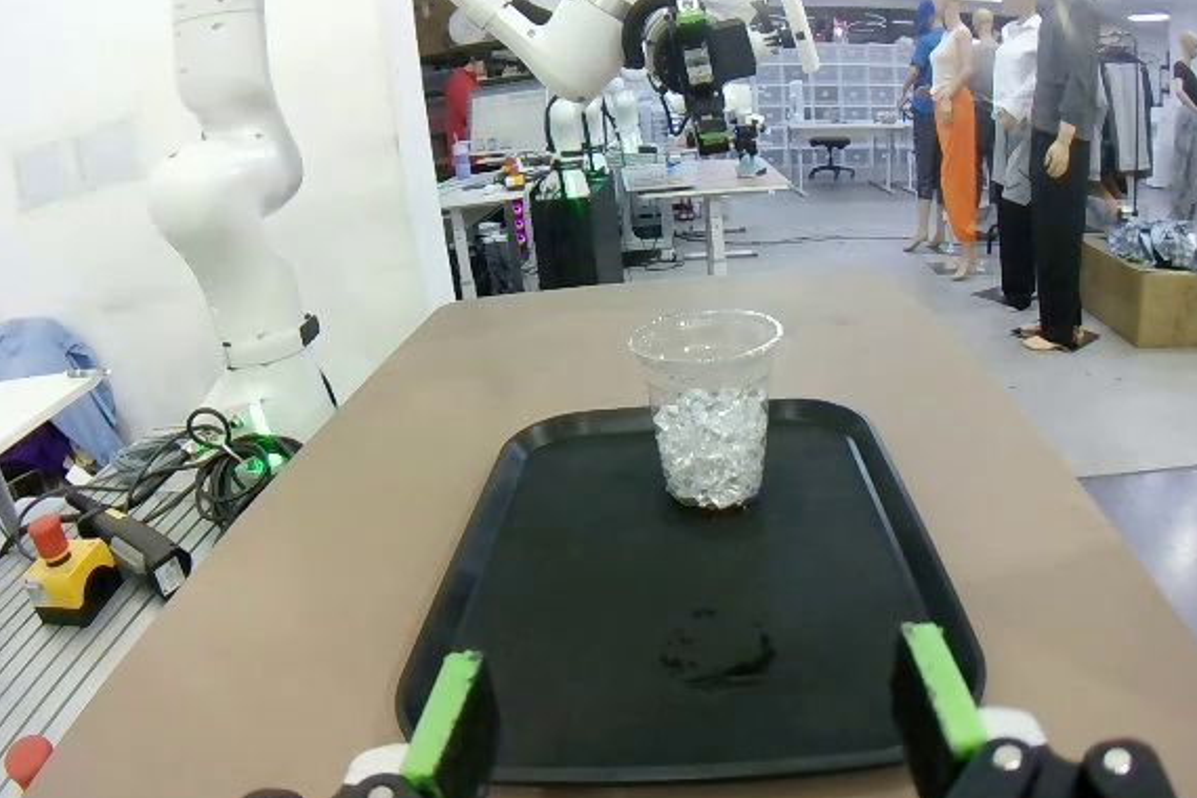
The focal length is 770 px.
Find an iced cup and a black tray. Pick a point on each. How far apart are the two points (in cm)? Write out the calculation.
Iced cup: at (704, 404), depth ≈ 40.9 cm
Black tray: at (530, 582), depth ≈ 40.3 cm
Gap across the image ≈ 13.4 cm
Depth gap = 40.9 - 40.3 = 0.6 cm
Total distance = √(gap across the image² + depth gap²) = √(13.4² + 0.6²) = 13.4 cm
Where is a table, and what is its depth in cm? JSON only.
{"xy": [343, 582], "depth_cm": 42.2}
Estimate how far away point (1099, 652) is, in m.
0.285
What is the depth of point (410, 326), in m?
1.981
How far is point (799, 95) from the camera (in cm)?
535.3
